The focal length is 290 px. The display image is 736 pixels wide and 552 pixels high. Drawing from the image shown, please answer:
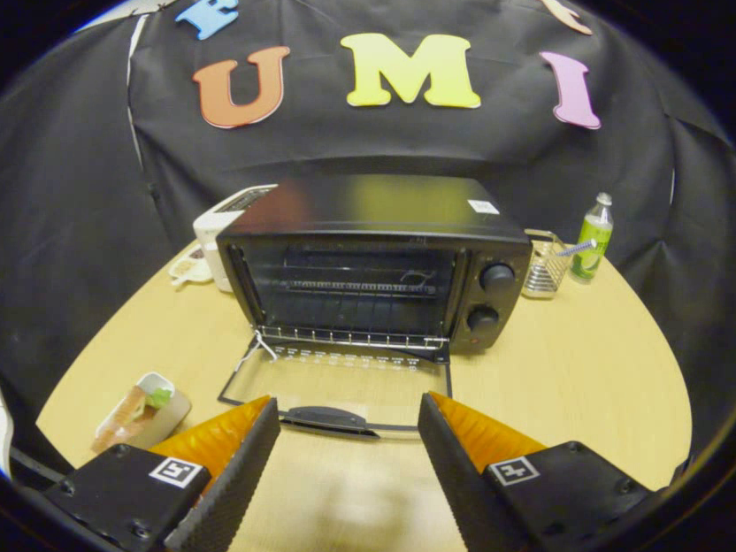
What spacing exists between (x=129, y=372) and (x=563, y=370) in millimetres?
639

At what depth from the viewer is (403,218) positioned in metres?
0.277

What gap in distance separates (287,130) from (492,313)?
0.673 m

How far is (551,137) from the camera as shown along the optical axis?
1.775 ft

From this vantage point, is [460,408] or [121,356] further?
[121,356]

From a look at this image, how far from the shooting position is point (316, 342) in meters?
0.353

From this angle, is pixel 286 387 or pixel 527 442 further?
pixel 286 387

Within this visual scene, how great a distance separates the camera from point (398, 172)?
0.670 metres

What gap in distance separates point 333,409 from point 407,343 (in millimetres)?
126

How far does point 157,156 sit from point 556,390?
1.151 m

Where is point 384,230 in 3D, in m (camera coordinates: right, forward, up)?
(0.015, 0.256, 0.048)

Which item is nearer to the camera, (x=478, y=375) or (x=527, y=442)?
(x=527, y=442)

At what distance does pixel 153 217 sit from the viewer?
0.730 m

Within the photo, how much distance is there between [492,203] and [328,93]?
550 mm

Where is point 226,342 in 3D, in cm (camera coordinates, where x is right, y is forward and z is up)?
(-21.2, 37.8, -11.3)

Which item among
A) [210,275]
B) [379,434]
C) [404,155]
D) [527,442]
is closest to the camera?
[527,442]

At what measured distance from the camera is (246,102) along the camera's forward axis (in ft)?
1.871

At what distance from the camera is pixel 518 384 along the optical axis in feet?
0.966

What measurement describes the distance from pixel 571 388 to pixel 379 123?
0.722m

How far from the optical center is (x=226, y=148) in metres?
0.642

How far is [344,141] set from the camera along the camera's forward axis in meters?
0.635

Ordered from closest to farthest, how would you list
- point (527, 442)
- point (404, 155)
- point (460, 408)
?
point (527, 442), point (460, 408), point (404, 155)

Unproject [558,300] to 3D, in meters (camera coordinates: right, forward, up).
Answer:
(0.337, 0.417, -0.043)
